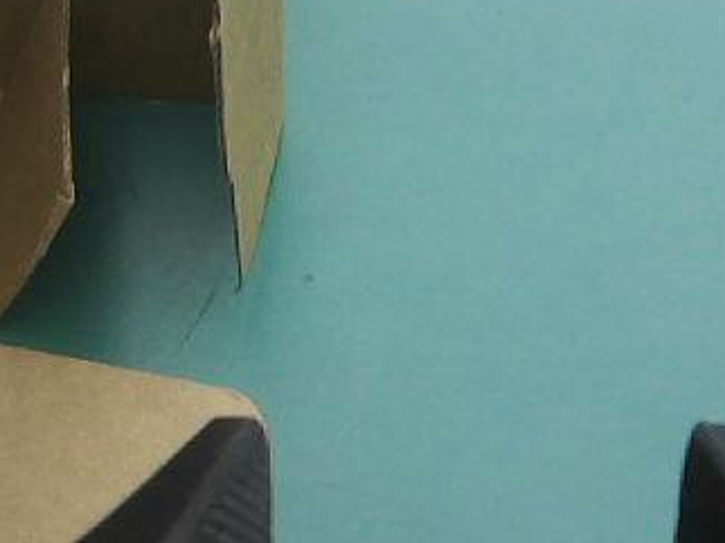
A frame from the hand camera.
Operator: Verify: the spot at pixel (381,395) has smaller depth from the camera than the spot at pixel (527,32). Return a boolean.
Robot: true
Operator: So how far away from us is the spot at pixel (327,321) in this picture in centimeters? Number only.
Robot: 41.1
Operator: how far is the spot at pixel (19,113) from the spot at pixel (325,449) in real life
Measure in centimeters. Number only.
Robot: 15.5
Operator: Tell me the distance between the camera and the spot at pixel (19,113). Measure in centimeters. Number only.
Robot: 38.9
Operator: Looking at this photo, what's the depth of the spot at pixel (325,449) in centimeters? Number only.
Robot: 39.1
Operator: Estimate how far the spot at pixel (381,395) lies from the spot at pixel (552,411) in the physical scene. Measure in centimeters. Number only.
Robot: 6.2
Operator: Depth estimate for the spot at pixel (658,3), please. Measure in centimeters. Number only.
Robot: 48.4
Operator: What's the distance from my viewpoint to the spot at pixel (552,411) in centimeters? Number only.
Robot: 40.2
